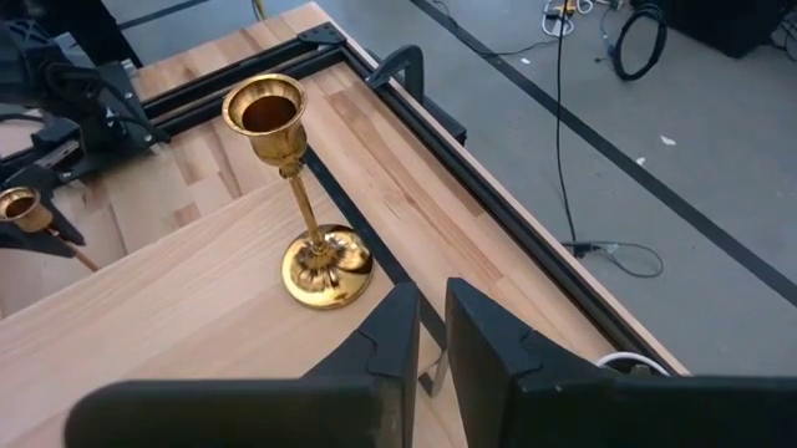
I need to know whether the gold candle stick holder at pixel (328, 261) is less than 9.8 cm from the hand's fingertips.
Nope.
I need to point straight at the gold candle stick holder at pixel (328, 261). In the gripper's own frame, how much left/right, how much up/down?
5.7 cm to the left / 6.6 cm down.
